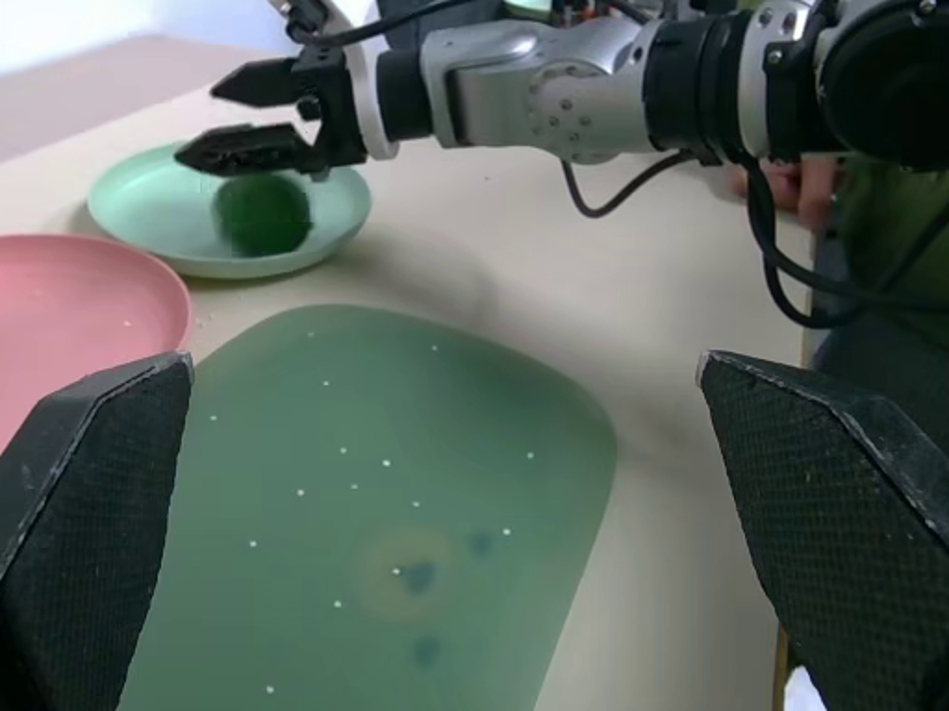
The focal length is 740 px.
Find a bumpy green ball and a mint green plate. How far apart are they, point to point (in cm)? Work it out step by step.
Bumpy green ball: at (262, 212), depth: about 49.1 cm
Mint green plate: at (149, 219), depth: about 49.0 cm
Offset in the image plane: about 7.6 cm
Depth offset = 49.1 - 49.0 = 0.1 cm
Distance = sqrt(offset in the image plane^2 + depth offset^2) = sqrt(7.6^2 + 0.1^2) = 7.6 cm
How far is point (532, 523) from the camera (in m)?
0.303
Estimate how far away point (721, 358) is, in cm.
9.8
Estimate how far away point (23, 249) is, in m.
0.429
